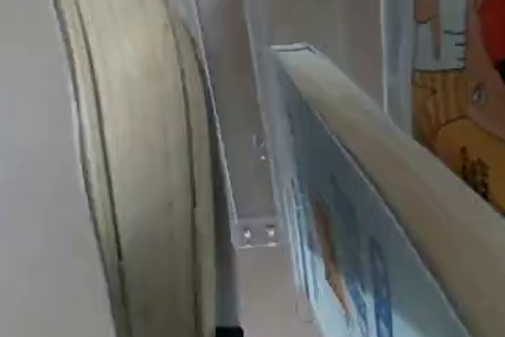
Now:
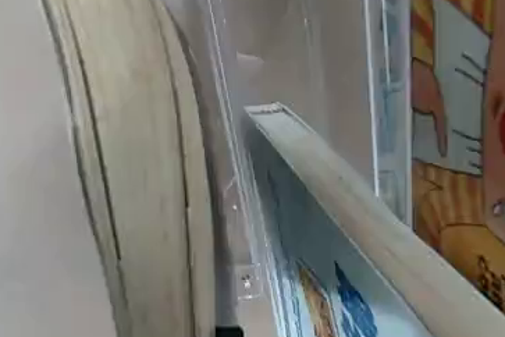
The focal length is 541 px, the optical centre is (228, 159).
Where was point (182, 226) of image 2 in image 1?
moved
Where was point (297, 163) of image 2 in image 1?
[312, 87]
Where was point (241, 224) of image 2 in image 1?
[267, 175]
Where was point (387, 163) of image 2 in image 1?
[393, 79]
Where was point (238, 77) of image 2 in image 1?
[272, 28]
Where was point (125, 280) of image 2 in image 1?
moved
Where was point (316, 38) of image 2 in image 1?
out of view
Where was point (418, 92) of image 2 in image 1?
[419, 3]
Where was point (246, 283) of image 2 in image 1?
[271, 231]
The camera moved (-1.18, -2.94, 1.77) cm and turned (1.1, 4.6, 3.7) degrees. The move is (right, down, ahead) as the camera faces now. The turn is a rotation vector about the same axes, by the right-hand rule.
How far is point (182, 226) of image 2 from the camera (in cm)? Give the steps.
Match in image 1: it moved, so can't triangulate
Estimated depth: about 9.5 cm
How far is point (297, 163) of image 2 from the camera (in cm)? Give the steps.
Match in image 1: (312, 87)
Lens distortion: small
With the camera's turn undone = (312, 87) rotated by (-1.1, -4.6, -3.7) degrees = (263, 94)
Parallax in y = 94 - 163 = -69 px
Pixels from centre = 94 - 159 = -65 px
Depth = (focal length * move down - pixels from centre * move ahead) / parallax = (541 * (-2.94) - (-65) * 1.77) / (-69) = (-1590.54 - (-115.05)) / (-69) = -1475.49 / (-69) = 21.4 cm
